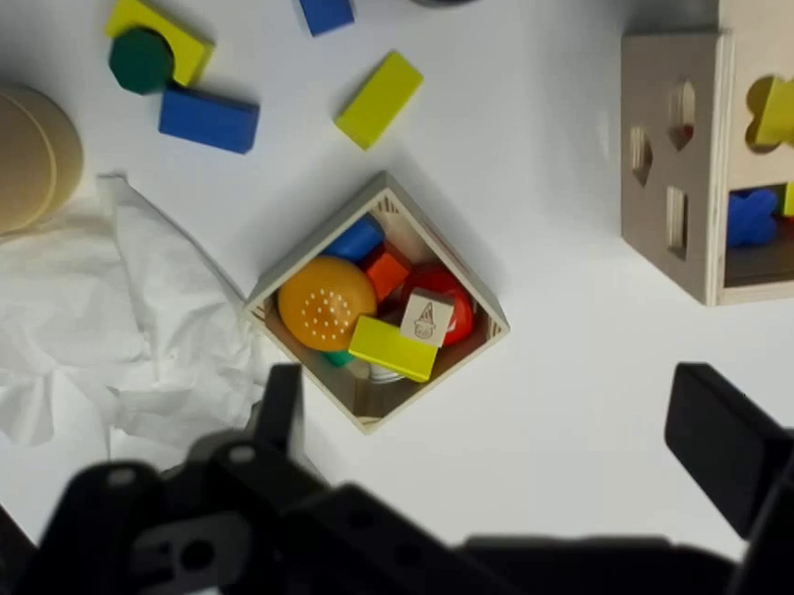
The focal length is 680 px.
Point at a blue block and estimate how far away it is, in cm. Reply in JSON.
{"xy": [209, 119], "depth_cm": 44.9}
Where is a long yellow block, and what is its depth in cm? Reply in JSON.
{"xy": [394, 82], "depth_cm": 45.3}
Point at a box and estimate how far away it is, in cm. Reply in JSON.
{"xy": [370, 401], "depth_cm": 51.5}
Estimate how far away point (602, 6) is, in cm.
44.3
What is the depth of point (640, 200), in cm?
44.1
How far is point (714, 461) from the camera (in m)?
0.138
